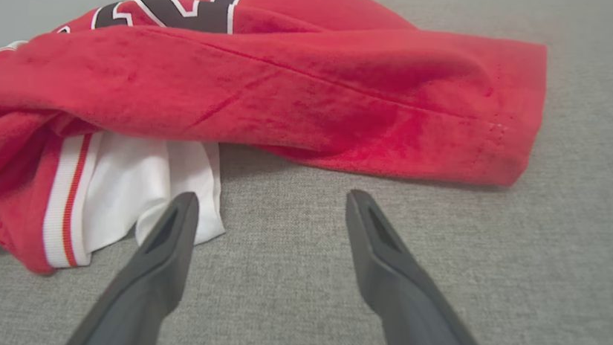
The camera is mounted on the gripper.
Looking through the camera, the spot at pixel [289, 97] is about 0.142m away.
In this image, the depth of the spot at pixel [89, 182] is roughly 0.142m.
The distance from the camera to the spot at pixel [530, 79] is 0.151m.
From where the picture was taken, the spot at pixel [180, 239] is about 0.082m away.
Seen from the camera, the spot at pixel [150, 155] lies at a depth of 0.143m.
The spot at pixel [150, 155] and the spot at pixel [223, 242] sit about 0.046m from each other.
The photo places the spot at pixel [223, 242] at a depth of 0.143m.
